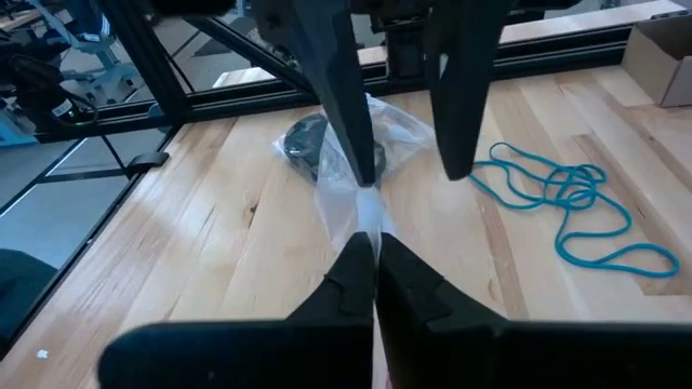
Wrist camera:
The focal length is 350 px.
forward distance from the gripper tips along the tool axis to the cardboard box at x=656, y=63 = 292mm
required lateral move for the cardboard box = Right
in-hand camera vertical offset from the gripper's centerline to the cardboard box = Up 55mm
